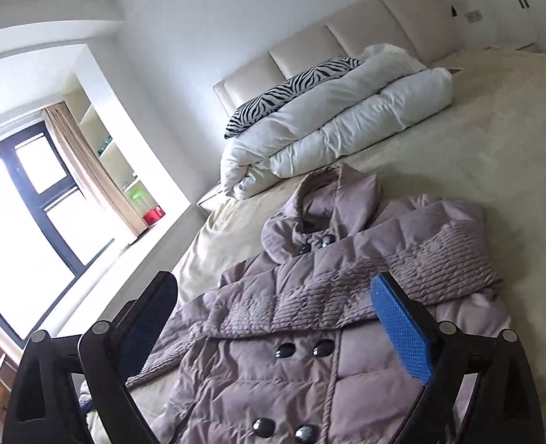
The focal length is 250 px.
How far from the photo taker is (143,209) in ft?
7.426

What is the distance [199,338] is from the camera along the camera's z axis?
1.250ft

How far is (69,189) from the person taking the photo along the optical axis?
1.892m

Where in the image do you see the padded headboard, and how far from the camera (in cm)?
[363,26], 115.9 cm

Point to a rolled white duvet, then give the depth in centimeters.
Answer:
[342,129], 73.6 centimeters

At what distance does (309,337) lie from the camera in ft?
0.965

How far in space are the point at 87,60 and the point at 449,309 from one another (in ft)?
8.734

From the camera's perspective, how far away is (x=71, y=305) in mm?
1558

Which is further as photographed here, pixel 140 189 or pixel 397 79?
pixel 140 189

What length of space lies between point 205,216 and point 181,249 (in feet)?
1.352

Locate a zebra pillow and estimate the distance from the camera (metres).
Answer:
(293, 92), 0.788 metres

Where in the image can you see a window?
(2,223)

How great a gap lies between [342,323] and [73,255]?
96.86 inches

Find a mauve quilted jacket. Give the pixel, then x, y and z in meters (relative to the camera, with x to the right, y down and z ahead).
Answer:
(281, 371), at (0.010, 0.180, 0.265)

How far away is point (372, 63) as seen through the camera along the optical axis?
642 mm

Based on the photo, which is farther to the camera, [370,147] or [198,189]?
[198,189]

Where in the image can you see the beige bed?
[527, 153]

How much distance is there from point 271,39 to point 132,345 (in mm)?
1926

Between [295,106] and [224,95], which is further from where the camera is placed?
[224,95]

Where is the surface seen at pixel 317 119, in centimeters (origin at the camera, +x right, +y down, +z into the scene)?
(14.7, -33.2, 76.7)

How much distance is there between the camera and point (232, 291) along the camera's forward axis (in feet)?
1.450

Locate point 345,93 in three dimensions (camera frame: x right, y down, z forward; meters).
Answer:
(0.229, -0.398, 0.695)

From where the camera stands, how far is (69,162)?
180.4 centimetres
